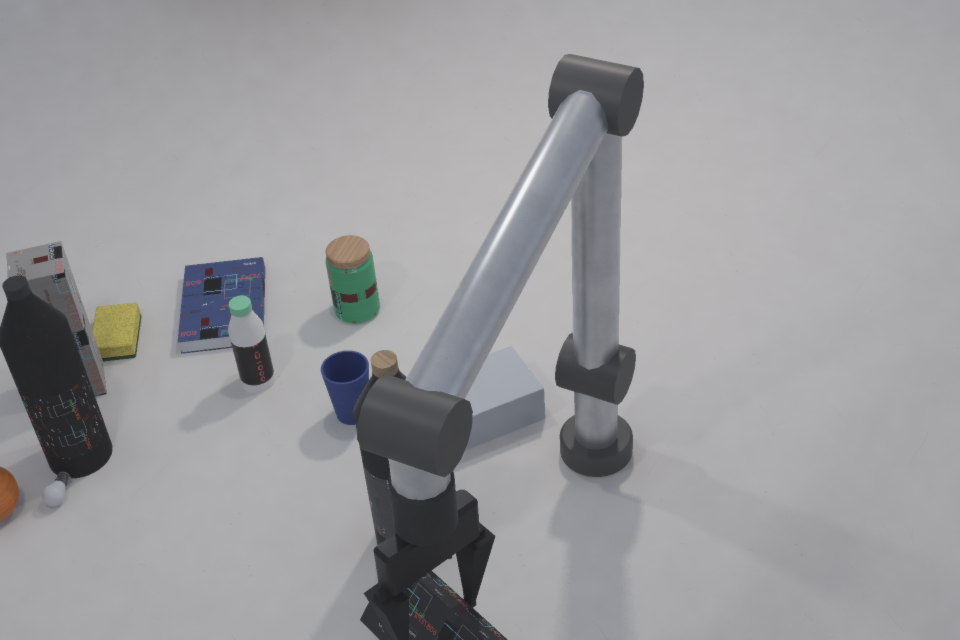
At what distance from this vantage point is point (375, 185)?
228.3cm

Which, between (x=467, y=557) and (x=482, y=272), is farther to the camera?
(x=467, y=557)

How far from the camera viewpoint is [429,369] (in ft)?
4.015

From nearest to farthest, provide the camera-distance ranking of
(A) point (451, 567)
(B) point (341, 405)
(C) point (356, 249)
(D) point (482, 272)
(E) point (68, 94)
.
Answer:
(D) point (482, 272), (A) point (451, 567), (B) point (341, 405), (C) point (356, 249), (E) point (68, 94)

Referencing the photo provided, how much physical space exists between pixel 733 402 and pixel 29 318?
0.934m

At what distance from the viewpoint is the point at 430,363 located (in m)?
1.227

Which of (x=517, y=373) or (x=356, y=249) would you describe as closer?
(x=517, y=373)

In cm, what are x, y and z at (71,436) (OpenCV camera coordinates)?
(-53.9, 15.4, 177.3)

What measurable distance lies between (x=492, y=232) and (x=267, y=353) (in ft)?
2.217

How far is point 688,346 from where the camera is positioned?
6.364 feet

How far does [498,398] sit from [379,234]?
0.489 meters

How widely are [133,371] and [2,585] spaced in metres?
0.393

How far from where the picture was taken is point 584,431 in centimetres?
174.0

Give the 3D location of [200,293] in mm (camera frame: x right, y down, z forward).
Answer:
(-429, -41, 2061)

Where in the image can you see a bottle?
(52,382)

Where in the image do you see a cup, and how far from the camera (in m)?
(345, 381), 1.873 m

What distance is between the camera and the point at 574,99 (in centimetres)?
139.6

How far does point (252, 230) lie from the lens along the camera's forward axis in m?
2.211

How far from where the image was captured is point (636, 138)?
7.670 ft
